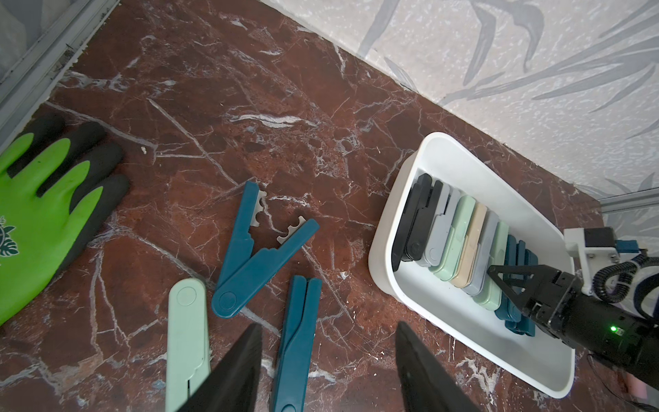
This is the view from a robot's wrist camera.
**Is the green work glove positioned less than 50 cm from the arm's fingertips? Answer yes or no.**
Yes

